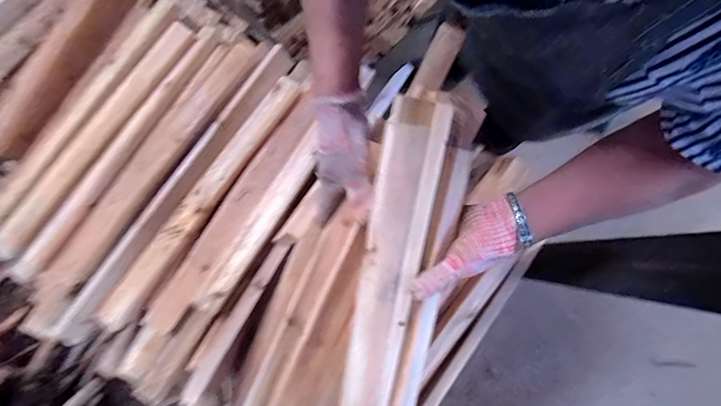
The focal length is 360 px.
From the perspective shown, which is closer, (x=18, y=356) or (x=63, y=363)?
(x=18, y=356)

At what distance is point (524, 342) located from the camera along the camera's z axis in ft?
4.38

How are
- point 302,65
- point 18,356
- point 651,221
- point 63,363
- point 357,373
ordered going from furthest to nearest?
point 63,363 > point 18,356 > point 302,65 > point 357,373 > point 651,221

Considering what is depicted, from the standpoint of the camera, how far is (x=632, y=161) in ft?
1.15

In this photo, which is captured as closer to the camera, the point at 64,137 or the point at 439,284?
the point at 439,284

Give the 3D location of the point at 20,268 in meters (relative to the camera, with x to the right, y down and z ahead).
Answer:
(-0.566, 0.108, 0.607)

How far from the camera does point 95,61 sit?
714 millimetres

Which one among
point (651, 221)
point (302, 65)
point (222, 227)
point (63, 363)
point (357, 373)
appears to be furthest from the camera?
point (63, 363)

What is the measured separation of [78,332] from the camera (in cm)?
59.4

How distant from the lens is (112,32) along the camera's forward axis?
72.7cm

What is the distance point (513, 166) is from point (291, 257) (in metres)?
0.42

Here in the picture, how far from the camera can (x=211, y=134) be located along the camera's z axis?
0.62 meters

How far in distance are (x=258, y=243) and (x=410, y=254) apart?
30.5cm

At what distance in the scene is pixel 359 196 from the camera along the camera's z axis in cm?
40.4

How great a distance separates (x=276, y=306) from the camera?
0.62 metres

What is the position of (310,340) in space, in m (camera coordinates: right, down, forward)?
(-0.063, 0.173, 0.456)

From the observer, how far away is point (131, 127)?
2.060 ft

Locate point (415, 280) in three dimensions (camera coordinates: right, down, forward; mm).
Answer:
(61, 85, 399)

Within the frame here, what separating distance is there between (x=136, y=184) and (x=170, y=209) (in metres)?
0.07

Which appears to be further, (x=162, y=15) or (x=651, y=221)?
(x=162, y=15)

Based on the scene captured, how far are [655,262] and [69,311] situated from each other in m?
0.83

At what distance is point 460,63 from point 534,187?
0.846 ft

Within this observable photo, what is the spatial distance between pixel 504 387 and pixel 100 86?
1454mm
